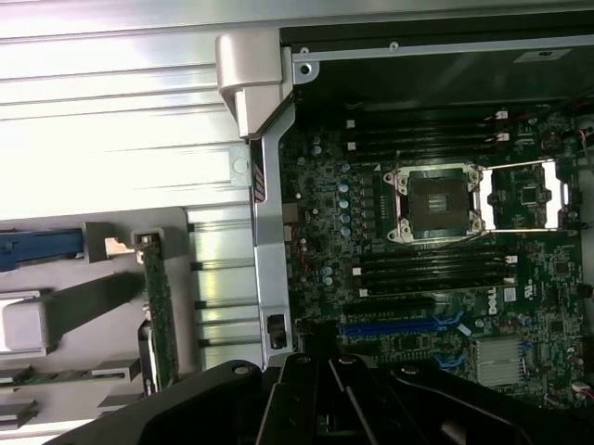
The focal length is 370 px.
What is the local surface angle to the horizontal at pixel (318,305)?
Around 0°
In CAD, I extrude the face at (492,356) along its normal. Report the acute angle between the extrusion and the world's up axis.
Around 1°
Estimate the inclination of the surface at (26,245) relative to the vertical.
Around 1°
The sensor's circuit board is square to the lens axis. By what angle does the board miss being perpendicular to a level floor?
Around 89°
